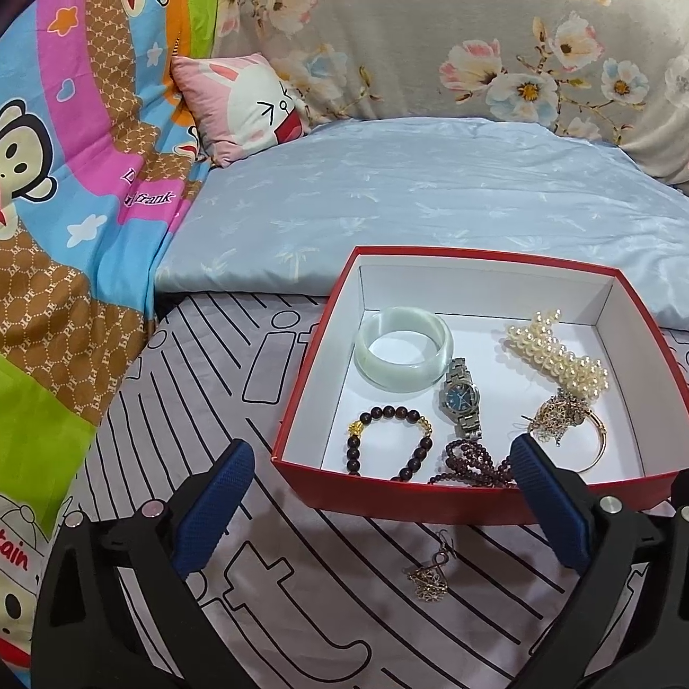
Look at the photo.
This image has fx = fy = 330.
<question>Give the depth of the silver watch near (x=459, y=396) relative to the camera.</question>
<answer>About 20.6 cm.</answer>
<question>Please work out how wide the silver watch near (x=459, y=396) is.</question>
<answer>The silver watch near (x=459, y=396): about 2.6 cm.</answer>
<question>Which is closest to the camera between the pink rabbit pillow near (x=245, y=111) and the light blue quilt near (x=277, y=221)?</question>
<answer>I'd say the light blue quilt.</answer>
<question>Distance from the silver watch near (x=459, y=396) to the light blue quilt near (x=277, y=221)?</question>
<answer>Close to 29.2 cm.</answer>
